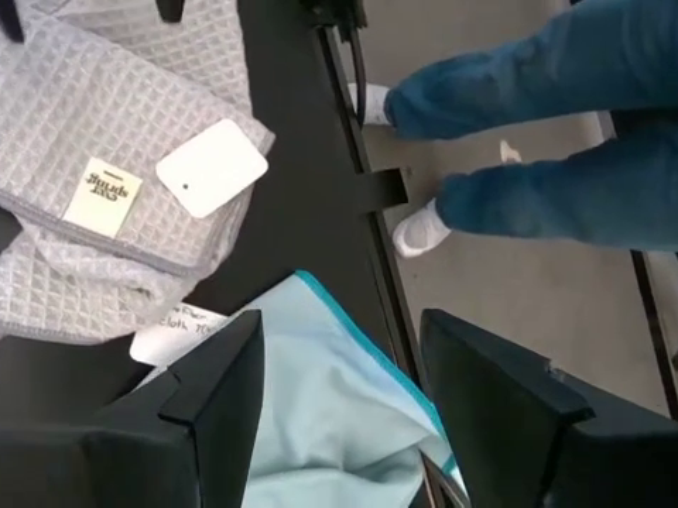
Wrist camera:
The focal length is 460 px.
Roughly how far is the blue towel seen at (329, 388) from point (276, 291) in the actual scene? -> 5.9 centimeters
Between point (588, 253) and point (215, 438), how far is it? -> 182.3 centimeters
Would you say the blue towel seen at (329, 388) or point (215, 438) is farther from the camera? -> the blue towel seen at (329, 388)
What's the distance from my viewpoint to point (276, 291)? -> 25.0 centimeters
the camera and point (232, 140) less than 30 centimeters apart? -> yes
Which one is more distant from the lens: point (273, 24) or point (143, 47)? -> point (273, 24)
Of the two, point (17, 81) and point (588, 253), which is closest to the camera? -> point (17, 81)
In three-dimensional space, how far apart are point (143, 47) and point (232, 140)? -> 6.7 centimeters
